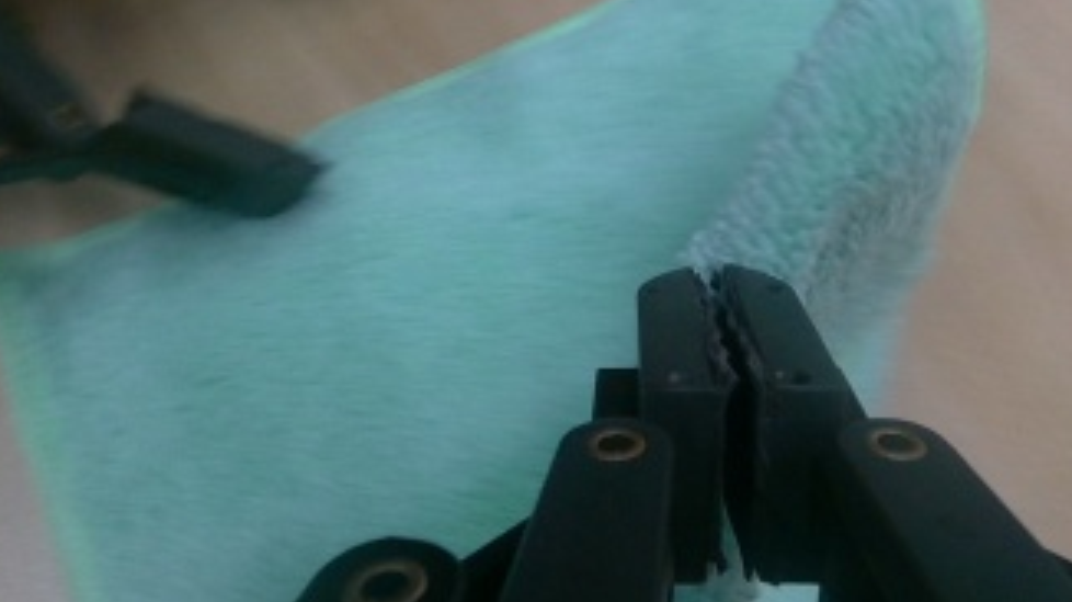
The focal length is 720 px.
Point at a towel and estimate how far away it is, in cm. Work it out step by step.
Position in the image: (363, 301)
Edge pixels: (44, 493), (977, 98)
Size in the image = sqrt((977 - 44)^2 + (493 - 98)^2) = 1013 px
Physical size ≈ 22.8 cm
Depth = focal length * physical size / size in the image = 720 * 22.8 / 1013 = 16.2 cm
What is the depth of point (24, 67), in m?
0.14
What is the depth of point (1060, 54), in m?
0.21
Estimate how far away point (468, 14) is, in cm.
20.9
